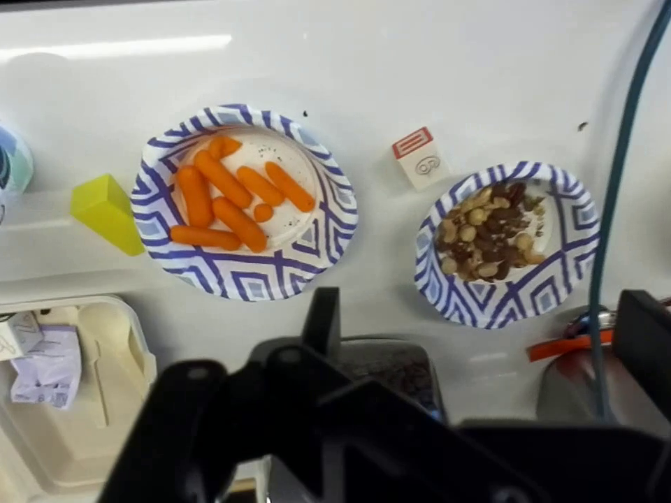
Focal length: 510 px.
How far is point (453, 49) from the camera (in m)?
0.350
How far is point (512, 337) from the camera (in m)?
0.504
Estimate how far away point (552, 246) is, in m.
0.438
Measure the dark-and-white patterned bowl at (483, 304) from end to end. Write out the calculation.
True size: about 14.7 cm
Edges: (414, 275), (596, 213)
Size in pixels = sqrt((596 - 414)^2 + (275 - 213)^2) = 192 px
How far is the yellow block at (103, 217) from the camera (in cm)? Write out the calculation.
True size: about 5.0 cm
Edges: (89, 181), (115, 245)
Size in pixels = sqrt((115 - 89)^2 + (245 - 181)^2) = 69 px
Distance = focal length * true size / size in pixels = 510 * 5.0 / 69 = 37.0 cm
